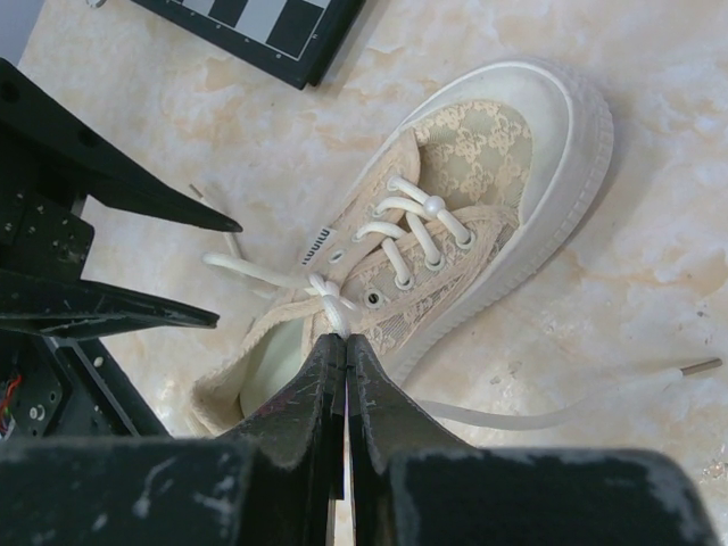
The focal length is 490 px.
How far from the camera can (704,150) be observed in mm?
218

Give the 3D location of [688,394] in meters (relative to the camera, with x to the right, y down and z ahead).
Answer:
(0.139, 0.052, 0.210)

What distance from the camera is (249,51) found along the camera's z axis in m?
0.338

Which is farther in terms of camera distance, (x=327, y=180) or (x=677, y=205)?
(x=327, y=180)

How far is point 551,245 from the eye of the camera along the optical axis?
0.747 ft

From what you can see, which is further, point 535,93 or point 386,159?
point 386,159

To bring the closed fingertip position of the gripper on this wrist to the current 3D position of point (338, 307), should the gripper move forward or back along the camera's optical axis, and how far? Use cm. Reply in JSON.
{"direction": "forward", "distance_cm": 5.8}

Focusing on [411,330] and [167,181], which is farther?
[167,181]

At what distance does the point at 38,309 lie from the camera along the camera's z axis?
7.60 inches

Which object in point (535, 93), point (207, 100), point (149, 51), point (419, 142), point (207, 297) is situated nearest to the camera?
point (535, 93)

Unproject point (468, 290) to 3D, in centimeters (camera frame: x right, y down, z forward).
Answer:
(4.6, 0.8, 21.8)

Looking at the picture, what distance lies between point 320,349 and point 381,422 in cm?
4.6

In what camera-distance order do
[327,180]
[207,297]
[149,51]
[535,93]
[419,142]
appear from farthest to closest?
[149,51]
[207,297]
[327,180]
[419,142]
[535,93]

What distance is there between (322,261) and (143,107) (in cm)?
29.7

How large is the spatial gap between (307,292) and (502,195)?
0.096m

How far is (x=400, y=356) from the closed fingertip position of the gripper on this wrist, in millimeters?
84

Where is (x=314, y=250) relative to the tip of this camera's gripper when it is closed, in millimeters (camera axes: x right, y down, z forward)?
(-19, -32, 93)

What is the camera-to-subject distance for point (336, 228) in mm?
243

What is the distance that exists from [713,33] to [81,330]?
0.332 meters

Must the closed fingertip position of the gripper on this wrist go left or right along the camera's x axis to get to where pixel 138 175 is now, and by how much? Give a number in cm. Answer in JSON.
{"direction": "left", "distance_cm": 9.5}

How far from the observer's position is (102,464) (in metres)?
0.032

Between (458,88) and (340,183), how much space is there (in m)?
0.108

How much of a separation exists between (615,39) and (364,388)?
236 millimetres

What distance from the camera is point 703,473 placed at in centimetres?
20.4

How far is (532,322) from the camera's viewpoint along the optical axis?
0.805 feet

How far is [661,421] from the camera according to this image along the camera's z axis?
0.214 m

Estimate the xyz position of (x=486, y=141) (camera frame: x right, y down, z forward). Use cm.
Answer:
(5.6, -6.0, 22.5)
